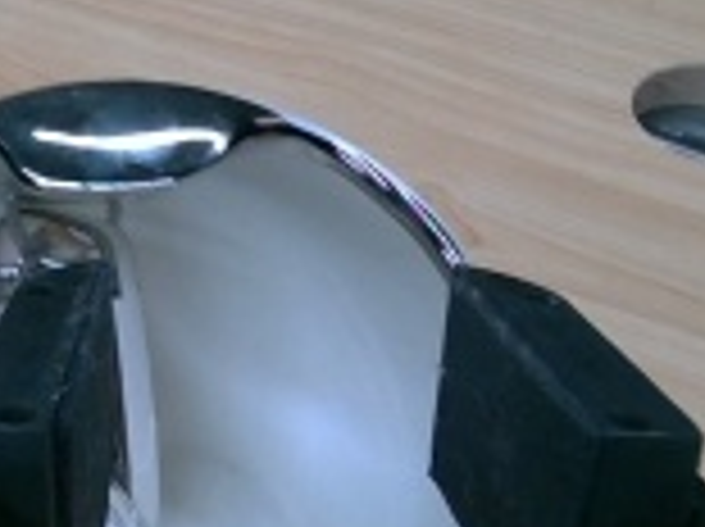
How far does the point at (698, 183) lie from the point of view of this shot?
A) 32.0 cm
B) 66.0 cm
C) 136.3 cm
A) 32.0 cm
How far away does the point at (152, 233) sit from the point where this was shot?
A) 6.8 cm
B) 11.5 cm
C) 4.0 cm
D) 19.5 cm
D) 19.5 cm
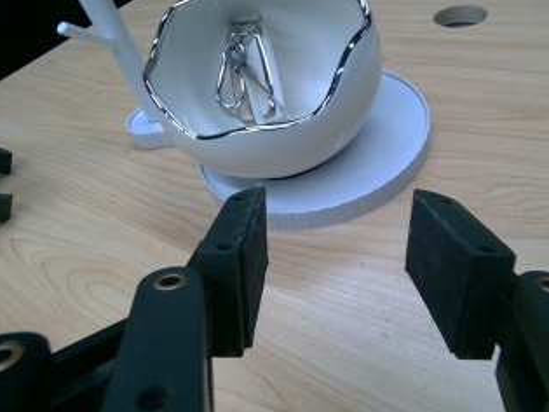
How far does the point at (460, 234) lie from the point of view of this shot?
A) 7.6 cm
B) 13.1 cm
A) 7.6 cm
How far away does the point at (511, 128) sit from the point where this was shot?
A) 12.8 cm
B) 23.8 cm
B) 23.8 cm
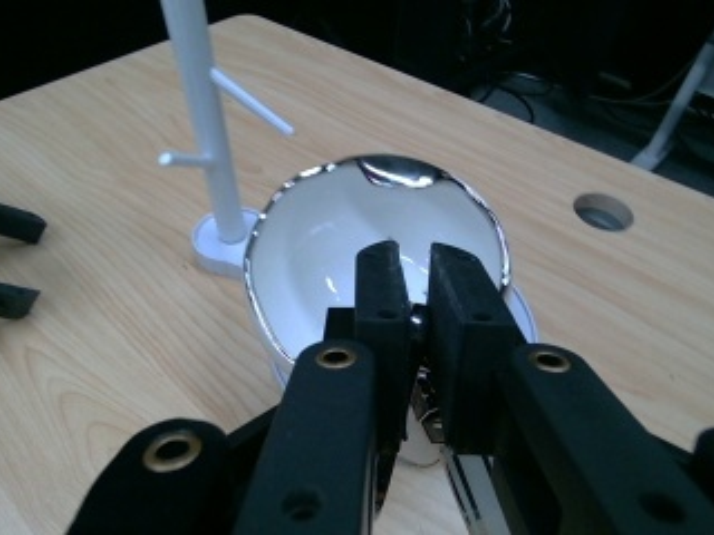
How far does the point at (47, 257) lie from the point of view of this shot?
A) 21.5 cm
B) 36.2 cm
B) 36.2 cm
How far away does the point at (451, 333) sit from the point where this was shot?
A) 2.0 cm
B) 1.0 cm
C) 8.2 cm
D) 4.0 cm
C) 8.2 cm
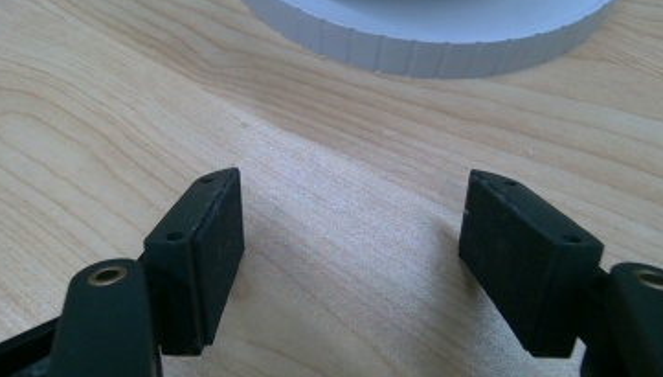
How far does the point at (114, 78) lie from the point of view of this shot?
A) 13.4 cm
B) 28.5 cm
A) 13.4 cm
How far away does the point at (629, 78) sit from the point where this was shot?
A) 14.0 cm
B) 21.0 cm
A) 14.0 cm
